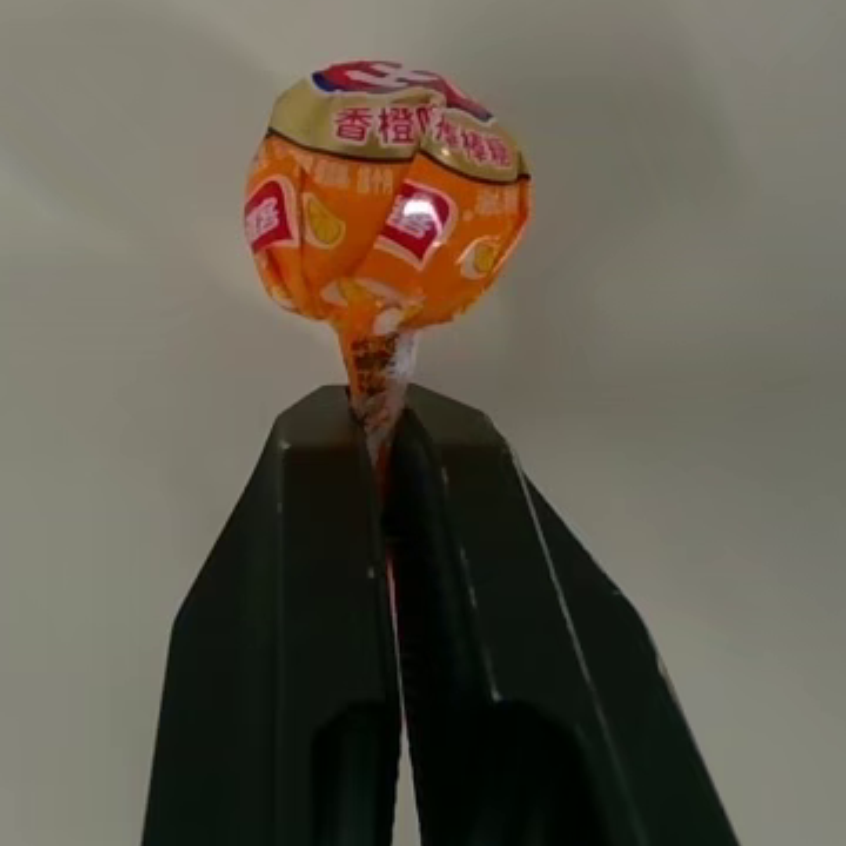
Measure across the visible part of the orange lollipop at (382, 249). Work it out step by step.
Actual size ≈ 2.5 cm
Edges: (251, 166), (469, 305)
Size in pixels = sqrt((469 - 251)^2 + (305 - 166)^2) = 259 px
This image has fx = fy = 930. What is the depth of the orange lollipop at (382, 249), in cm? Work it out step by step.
Depth = focal length * actual size / size in pixels = 930 * 2.5 / 259 = 9.0 cm
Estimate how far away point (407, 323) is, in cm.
8.7
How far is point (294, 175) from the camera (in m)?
0.09
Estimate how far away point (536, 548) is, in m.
0.07
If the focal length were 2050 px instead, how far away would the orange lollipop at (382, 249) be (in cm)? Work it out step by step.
Depth = focal length * actual size / size in pixels = 2050 * 2.5 / 259 = 19.8 cm
